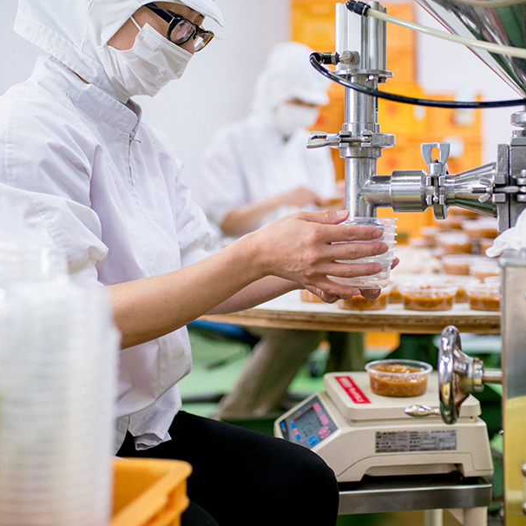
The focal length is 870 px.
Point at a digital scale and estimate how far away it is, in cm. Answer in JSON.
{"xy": [385, 432], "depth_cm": 135.2}
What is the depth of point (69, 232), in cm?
103.9
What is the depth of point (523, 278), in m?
0.89
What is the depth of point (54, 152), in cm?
109.4
